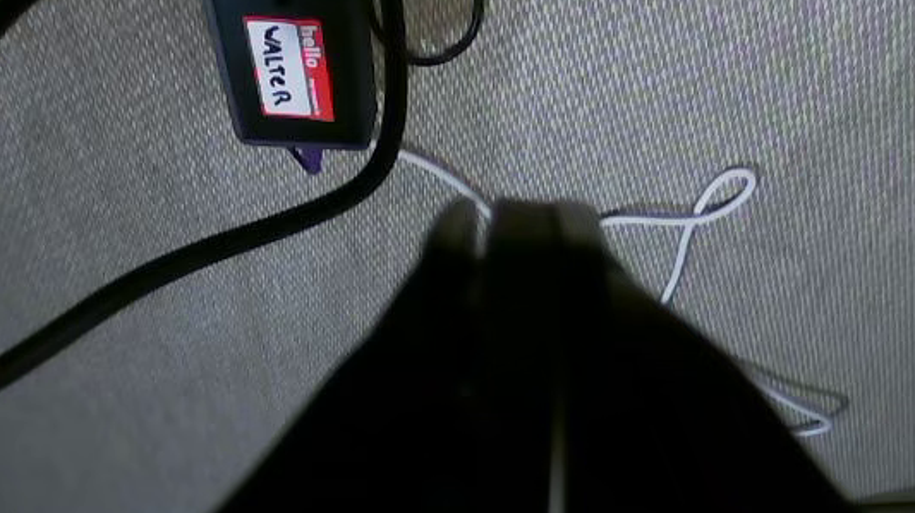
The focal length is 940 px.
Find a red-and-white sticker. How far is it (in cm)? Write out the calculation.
Pixel: (290, 69)
Endpoints: (282, 18), (300, 119)
Apparent span = √((300 - 282)² + (119 - 18)²) = 103 px
Actual span ≈ 7.3 cm
Depth = focal length × actual span / apparent span = 940 × 7.3 / 103 = 66.6 cm
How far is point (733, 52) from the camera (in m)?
0.749
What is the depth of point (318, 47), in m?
0.651
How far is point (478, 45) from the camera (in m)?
0.739
